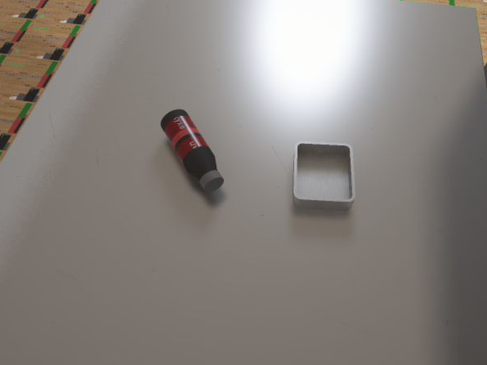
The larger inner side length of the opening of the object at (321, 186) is 8.8 centimeters.
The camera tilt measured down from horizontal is 58 degrees.
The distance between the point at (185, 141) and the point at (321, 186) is 20.0 centimeters.
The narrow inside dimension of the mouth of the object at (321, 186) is 7.4 centimeters.
